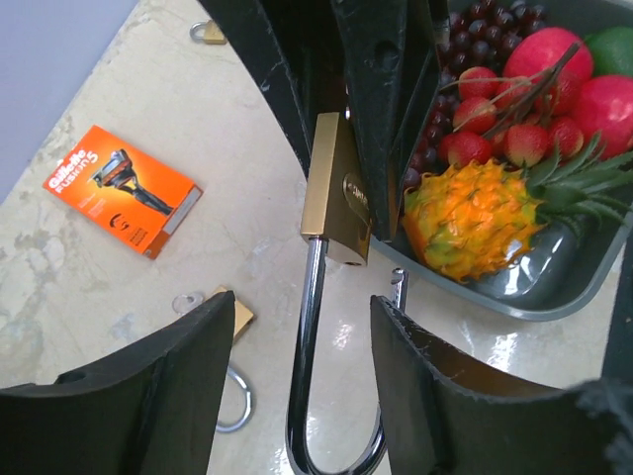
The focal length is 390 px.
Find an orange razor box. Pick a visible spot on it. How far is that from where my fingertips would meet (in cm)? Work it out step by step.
Where the fingertips would meet: at (301, 304), depth: about 14.8 cm
Orange razor box: at (129, 192), depth: about 44.5 cm
Ahead = object depth - fingertip depth = 44.5 - 14.8 = 29.7 cm
Right of the fingertips: about -21.7 cm
Down from the fingertips: about -8.0 cm
Distance = sqrt(ahead^2 + right^2 + down^2) = sqrt(29.7^2 + (-21.7)^2 + (-8.0)^2) = 37.6 cm
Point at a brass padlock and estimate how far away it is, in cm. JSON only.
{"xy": [334, 208], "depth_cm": 12.9}
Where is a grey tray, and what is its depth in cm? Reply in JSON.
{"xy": [557, 277], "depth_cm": 35.3}
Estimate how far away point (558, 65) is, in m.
0.30
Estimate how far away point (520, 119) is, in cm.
35.0
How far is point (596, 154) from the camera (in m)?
0.34
